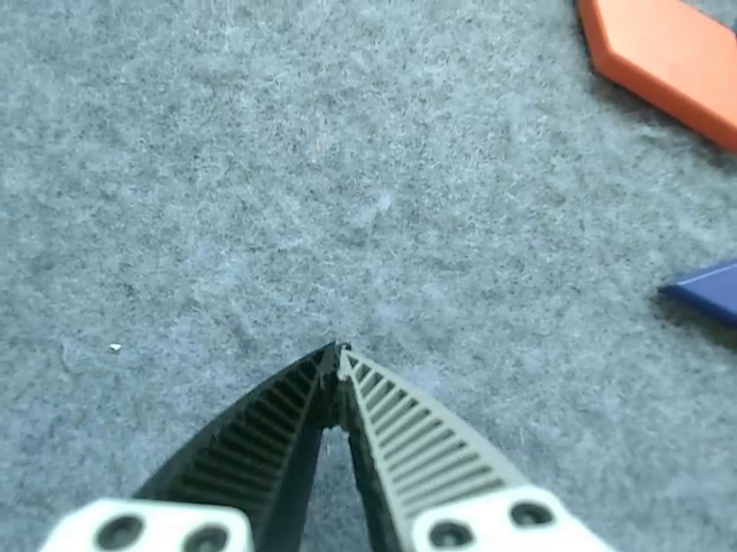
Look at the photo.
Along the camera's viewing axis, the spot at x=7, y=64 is 6 in out.
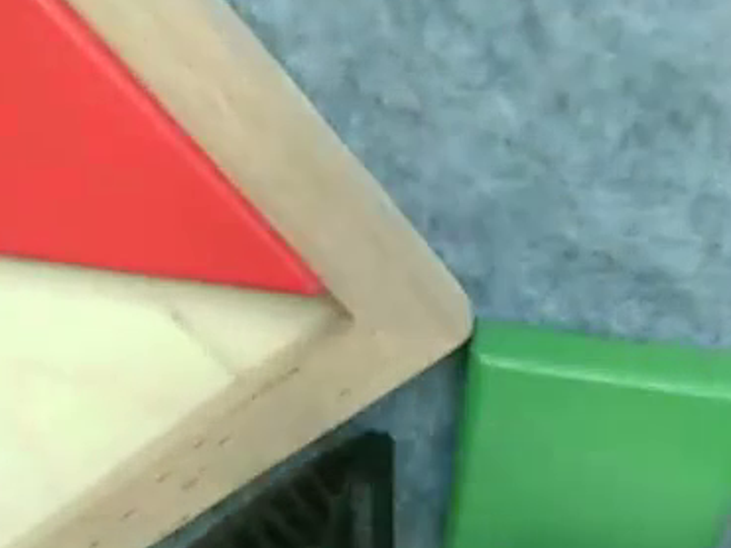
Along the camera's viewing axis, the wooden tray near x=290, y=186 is 4 in out.
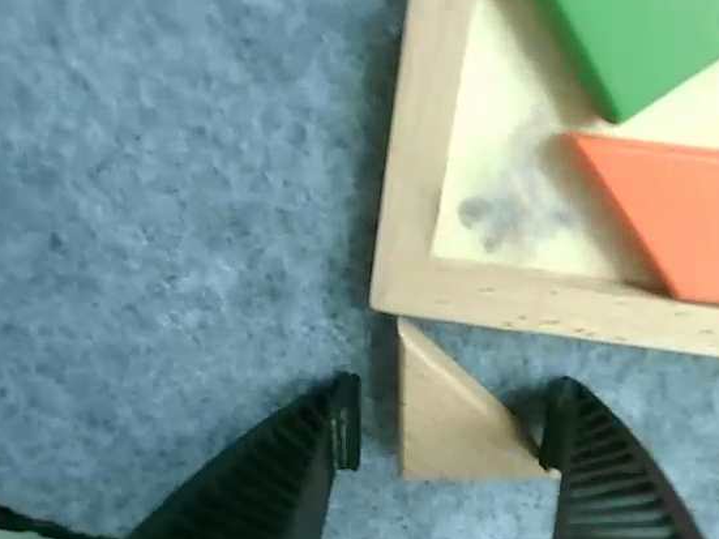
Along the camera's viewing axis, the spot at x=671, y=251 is 4 in out.
